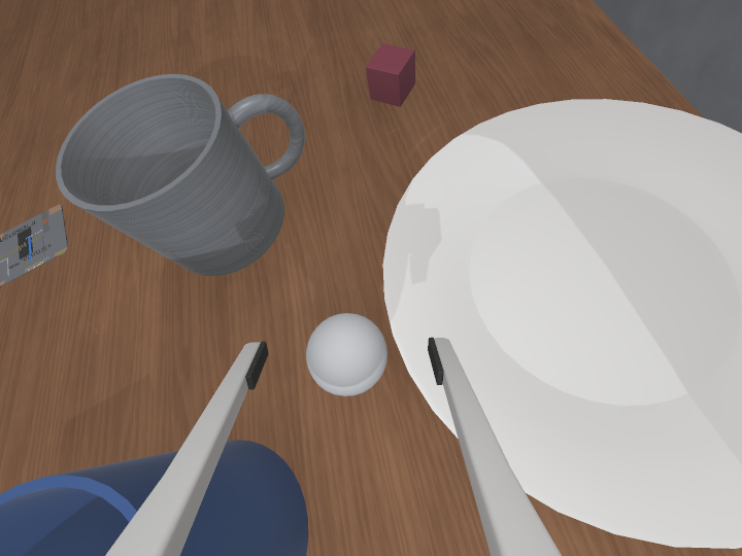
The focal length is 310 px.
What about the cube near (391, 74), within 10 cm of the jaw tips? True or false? False
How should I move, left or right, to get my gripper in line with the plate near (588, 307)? right
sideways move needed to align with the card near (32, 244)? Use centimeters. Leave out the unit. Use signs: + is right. -26.4
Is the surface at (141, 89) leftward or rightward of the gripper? left
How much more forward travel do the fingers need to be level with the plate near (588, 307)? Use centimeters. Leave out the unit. 3.5
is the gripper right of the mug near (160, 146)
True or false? True
